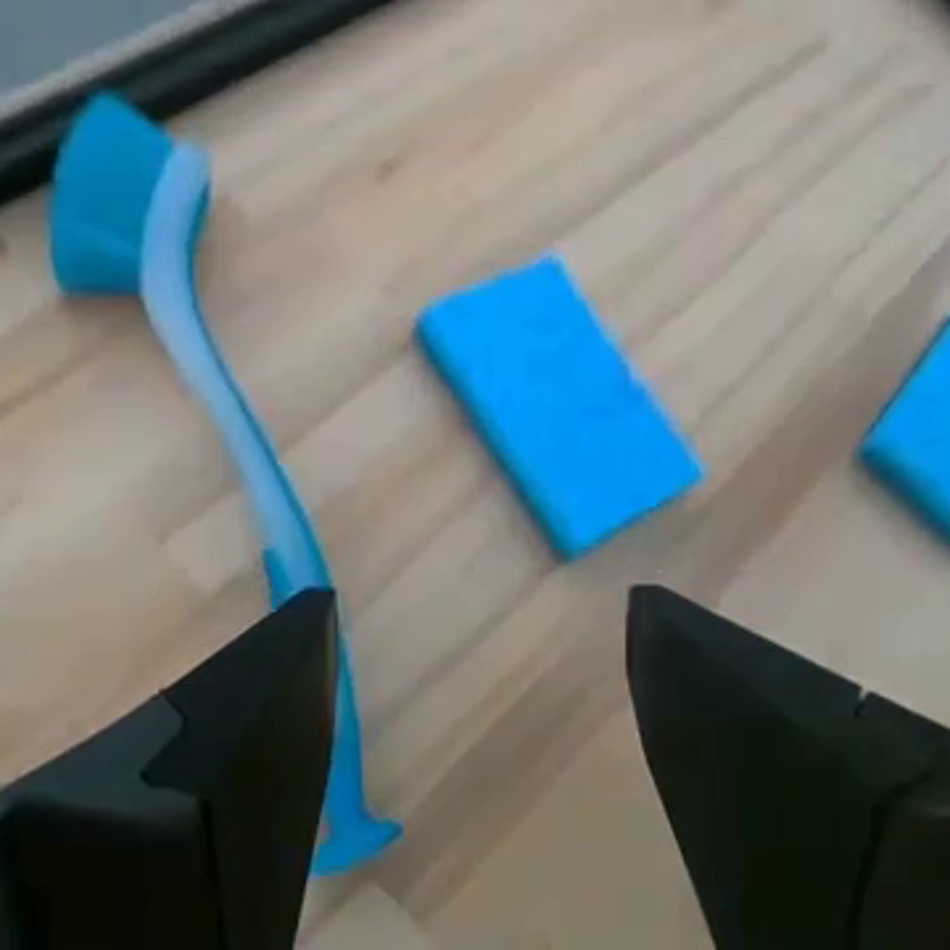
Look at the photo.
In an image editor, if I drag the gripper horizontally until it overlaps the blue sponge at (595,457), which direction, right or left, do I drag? right
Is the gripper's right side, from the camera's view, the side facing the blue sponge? yes
